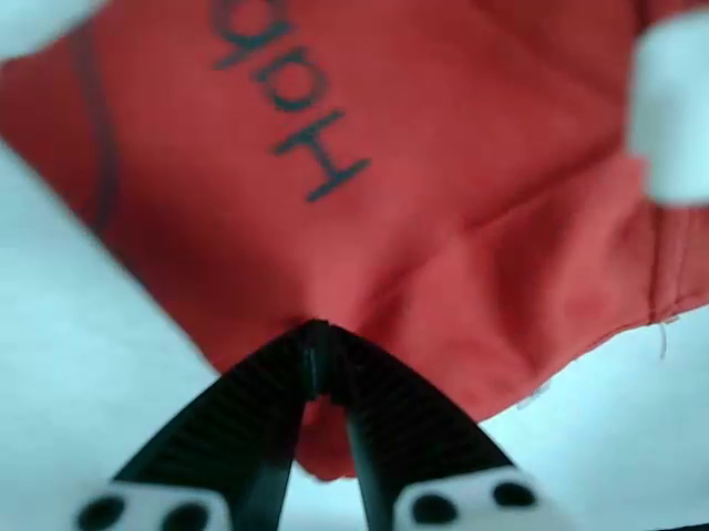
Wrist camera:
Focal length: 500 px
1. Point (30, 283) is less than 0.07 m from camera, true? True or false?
false
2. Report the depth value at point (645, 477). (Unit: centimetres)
approximately 22.8 cm
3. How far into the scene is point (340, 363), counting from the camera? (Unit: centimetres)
approximately 11.4 cm
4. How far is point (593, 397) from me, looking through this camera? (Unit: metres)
approximately 0.199 m
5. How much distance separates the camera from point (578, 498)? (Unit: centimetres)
approximately 23.6 cm
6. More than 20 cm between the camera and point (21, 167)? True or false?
false
